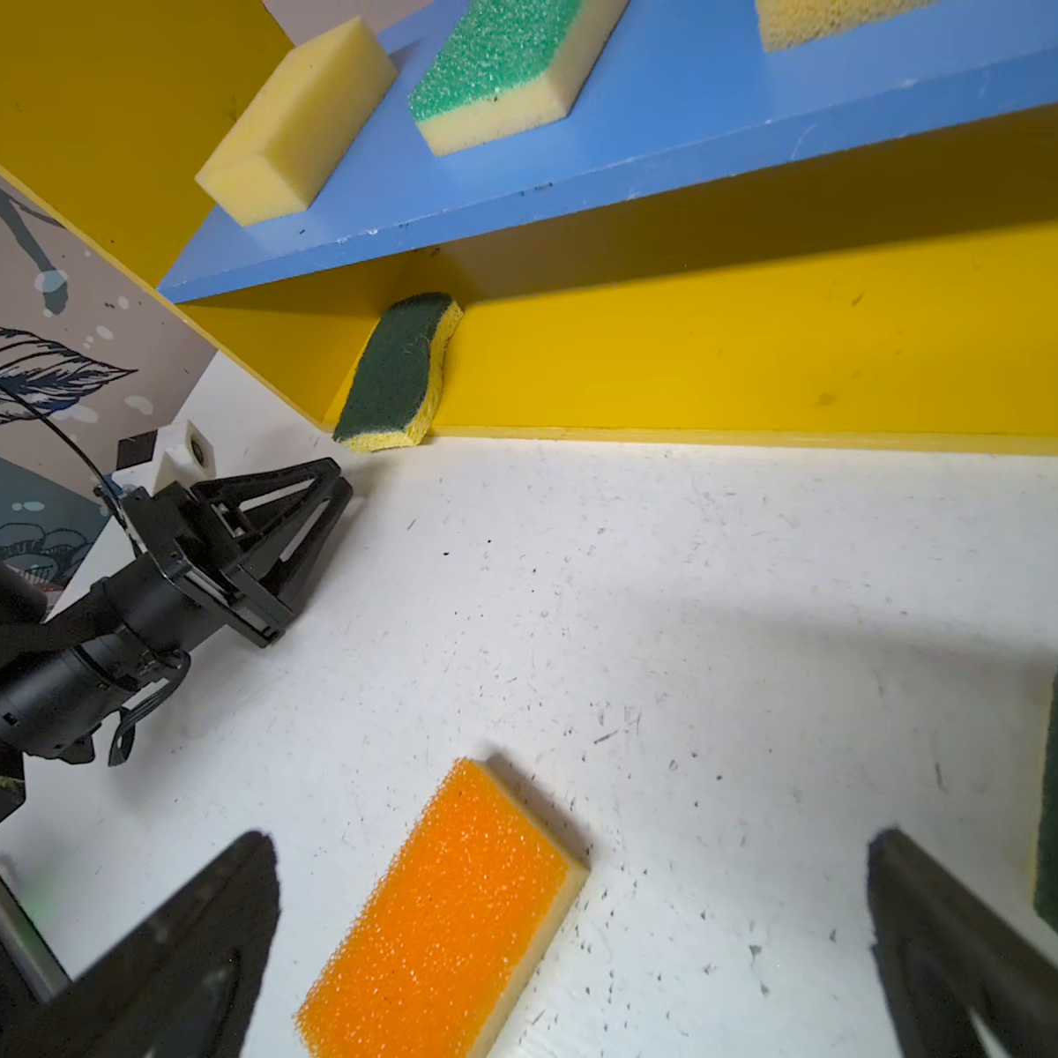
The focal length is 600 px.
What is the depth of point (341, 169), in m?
0.30
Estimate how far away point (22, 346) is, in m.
0.60
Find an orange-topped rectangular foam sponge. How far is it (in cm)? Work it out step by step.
Pixel: (419, 986)
Edge pixels: (372, 894), (522, 989)
Span in the image = sqrt((522 - 372)^2 + (989 - 894)^2) = 178 px
True span ≈ 7.1 cm
Depth = focal length * true span / span in the image = 600 * 7.1 / 178 = 23.9 cm
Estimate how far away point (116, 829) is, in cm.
37.7
